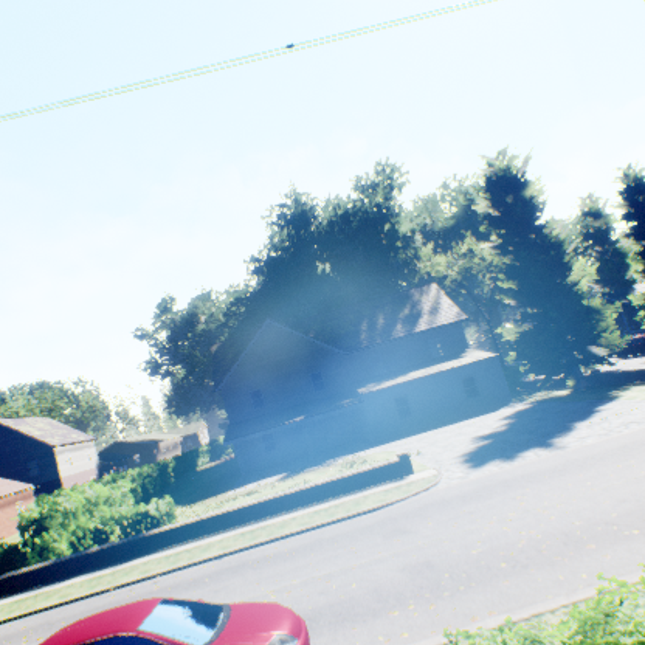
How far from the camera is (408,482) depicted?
1769 cm

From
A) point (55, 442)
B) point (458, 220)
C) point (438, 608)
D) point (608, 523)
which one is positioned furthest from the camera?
point (458, 220)

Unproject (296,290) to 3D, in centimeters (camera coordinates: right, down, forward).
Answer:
(-288, -334, 5541)

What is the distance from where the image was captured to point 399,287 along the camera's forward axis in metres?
57.0

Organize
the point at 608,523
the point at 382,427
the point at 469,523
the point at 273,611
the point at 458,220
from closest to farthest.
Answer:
the point at 273,611 → the point at 608,523 → the point at 469,523 → the point at 382,427 → the point at 458,220

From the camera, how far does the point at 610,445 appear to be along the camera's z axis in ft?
50.4

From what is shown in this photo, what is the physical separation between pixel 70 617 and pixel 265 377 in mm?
26657

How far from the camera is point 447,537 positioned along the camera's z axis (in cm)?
1126

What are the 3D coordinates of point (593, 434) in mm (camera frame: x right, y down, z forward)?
(9464, 3989, 17289)

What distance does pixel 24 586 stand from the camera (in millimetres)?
17806

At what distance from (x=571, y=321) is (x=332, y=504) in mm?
20143

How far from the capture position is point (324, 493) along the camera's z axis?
1888 centimetres

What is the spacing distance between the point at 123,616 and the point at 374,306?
129 ft

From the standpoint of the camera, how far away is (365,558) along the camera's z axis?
1134 centimetres

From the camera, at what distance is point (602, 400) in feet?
80.1

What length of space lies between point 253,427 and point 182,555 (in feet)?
62.5

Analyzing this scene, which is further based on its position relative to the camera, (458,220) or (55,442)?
(458,220)

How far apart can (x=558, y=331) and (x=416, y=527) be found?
2186 centimetres

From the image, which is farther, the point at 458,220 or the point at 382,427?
the point at 458,220

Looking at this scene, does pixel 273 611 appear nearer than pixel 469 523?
Yes

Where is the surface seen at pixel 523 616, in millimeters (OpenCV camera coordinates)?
(2888, 4245, 6905)

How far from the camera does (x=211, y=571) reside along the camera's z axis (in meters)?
13.8

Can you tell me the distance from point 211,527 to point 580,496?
13030 millimetres
